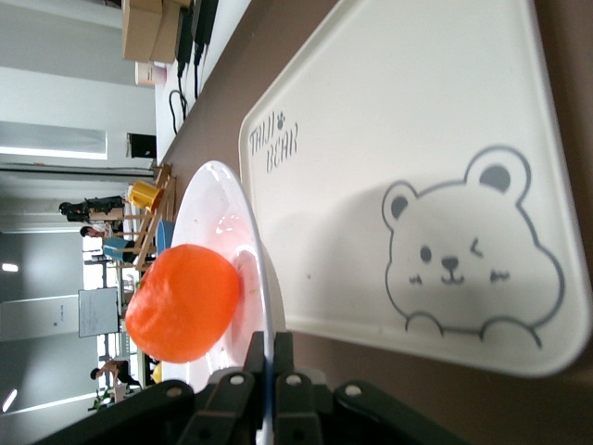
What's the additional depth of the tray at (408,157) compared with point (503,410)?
about 53 mm

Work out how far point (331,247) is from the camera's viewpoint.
about 316 mm

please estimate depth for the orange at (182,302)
about 213 mm

